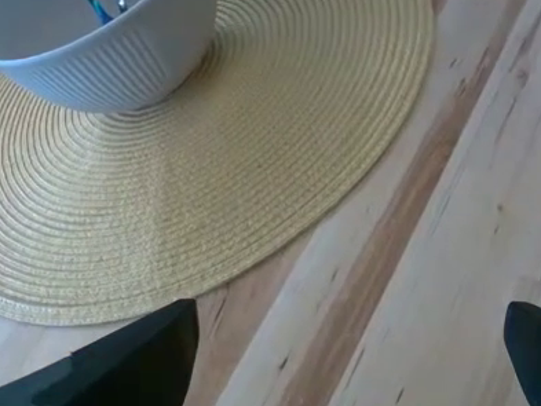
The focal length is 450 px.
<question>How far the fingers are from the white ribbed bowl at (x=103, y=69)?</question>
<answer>21.7 cm</answer>
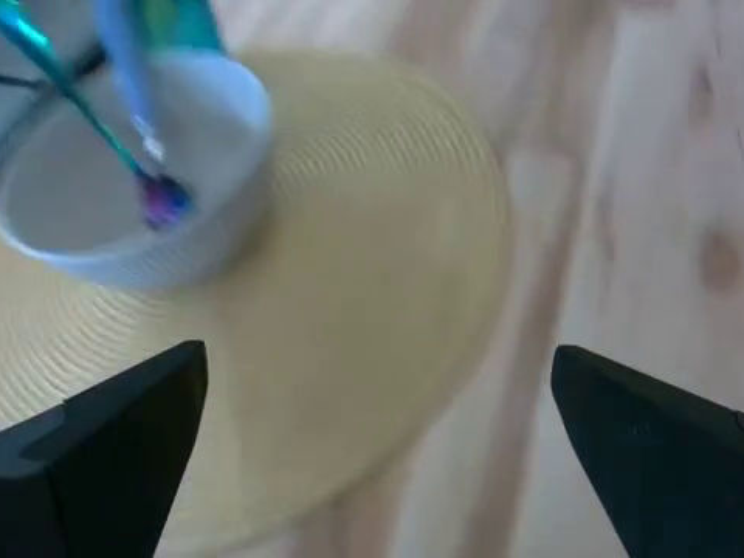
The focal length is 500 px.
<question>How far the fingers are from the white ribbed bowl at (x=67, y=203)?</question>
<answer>26.6 cm</answer>
